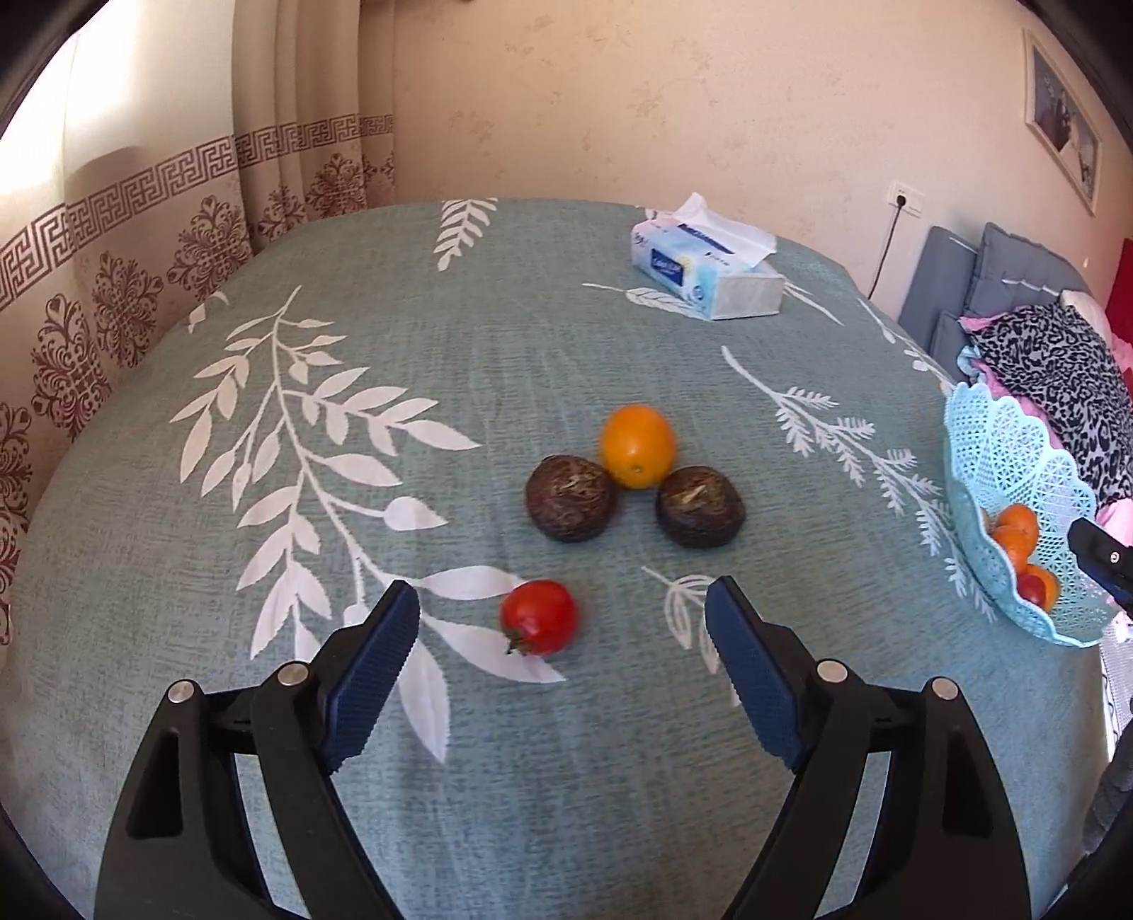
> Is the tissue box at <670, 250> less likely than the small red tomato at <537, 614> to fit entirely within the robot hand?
yes
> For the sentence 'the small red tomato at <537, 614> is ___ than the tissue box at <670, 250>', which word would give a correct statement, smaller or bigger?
smaller
